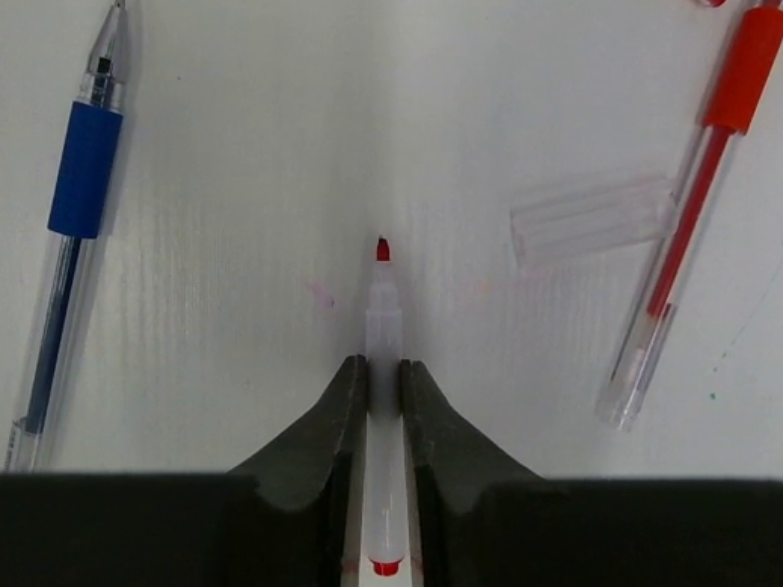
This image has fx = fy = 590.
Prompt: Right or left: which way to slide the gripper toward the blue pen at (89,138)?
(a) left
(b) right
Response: (a) left

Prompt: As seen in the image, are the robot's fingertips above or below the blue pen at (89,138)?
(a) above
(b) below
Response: (b) below

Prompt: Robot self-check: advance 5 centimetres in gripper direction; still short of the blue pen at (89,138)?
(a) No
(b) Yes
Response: (a) No

